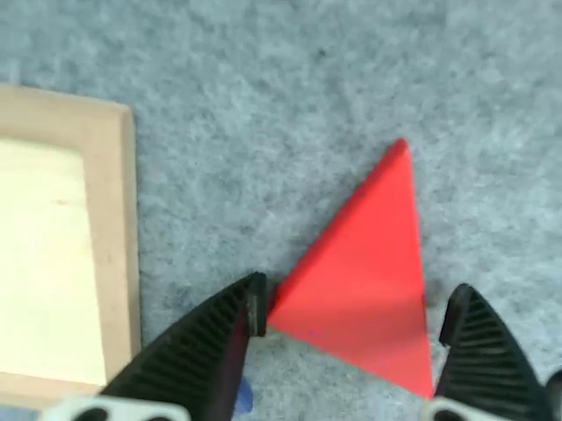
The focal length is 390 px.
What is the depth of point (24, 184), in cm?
10.8
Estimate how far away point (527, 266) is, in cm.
11.9
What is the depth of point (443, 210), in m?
0.110
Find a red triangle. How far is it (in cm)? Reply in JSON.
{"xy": [349, 300], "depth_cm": 11.2}
